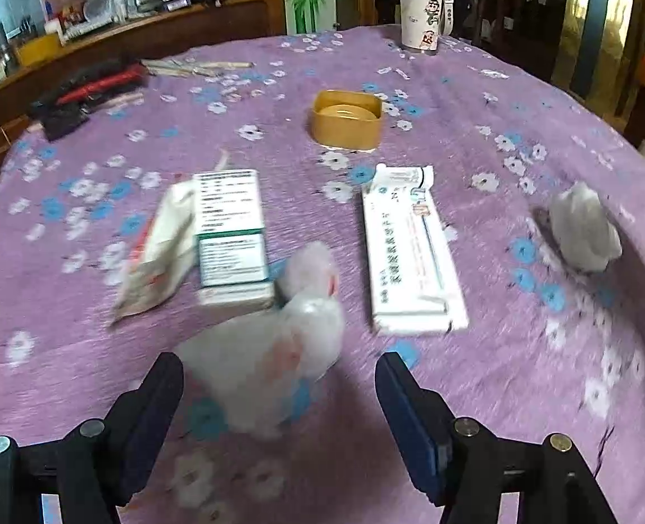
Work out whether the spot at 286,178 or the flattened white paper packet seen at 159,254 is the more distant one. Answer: The spot at 286,178.
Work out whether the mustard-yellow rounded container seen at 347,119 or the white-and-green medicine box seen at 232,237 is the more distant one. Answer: The mustard-yellow rounded container.
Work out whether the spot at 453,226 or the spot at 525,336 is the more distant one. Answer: The spot at 453,226.
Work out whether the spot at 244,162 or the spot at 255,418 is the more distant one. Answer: The spot at 244,162.
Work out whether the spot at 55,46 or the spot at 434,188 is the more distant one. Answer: The spot at 55,46.
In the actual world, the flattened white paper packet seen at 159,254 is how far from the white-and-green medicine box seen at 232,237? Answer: About 4 centimeters.
